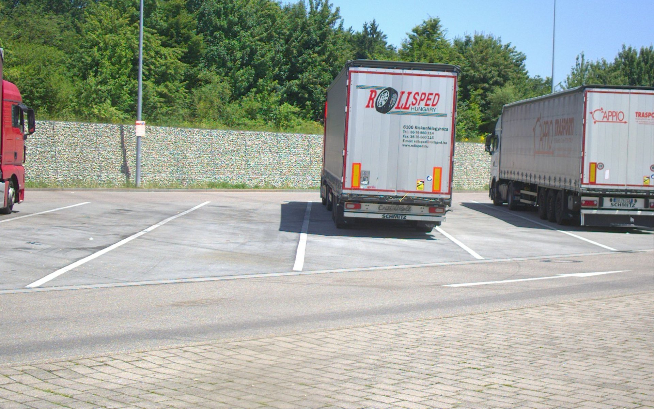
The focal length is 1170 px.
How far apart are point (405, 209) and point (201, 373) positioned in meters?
19.0

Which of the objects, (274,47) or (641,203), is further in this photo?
(274,47)

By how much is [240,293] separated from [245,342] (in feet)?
18.4

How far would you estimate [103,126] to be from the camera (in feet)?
156

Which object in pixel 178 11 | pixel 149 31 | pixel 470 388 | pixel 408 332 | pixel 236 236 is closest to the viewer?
pixel 470 388

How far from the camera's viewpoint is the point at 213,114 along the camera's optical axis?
53.8m

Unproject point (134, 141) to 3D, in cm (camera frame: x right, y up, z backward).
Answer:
(-793, 242, -4856)

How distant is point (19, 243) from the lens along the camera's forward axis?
21451mm

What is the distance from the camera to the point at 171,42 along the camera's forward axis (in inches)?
2097

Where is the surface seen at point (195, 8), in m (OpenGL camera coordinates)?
(-6.35, 9.32, -57.10)

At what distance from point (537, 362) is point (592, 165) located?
76.4 feet

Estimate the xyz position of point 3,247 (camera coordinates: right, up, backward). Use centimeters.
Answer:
(-568, -83, -2060)

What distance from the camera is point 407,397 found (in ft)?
24.9

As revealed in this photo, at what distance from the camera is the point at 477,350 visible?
31.6 ft

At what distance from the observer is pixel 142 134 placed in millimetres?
48823

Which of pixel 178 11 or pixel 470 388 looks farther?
pixel 178 11

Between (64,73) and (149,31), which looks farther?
(149,31)

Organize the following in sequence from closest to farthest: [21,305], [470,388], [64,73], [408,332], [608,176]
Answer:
1. [470,388]
2. [408,332]
3. [21,305]
4. [608,176]
5. [64,73]

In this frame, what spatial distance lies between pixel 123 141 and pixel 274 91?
36.6ft

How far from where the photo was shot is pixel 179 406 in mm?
7072

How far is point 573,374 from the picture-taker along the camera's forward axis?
8621mm

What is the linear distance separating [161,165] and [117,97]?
4.67 m

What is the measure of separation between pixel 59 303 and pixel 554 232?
63.8ft
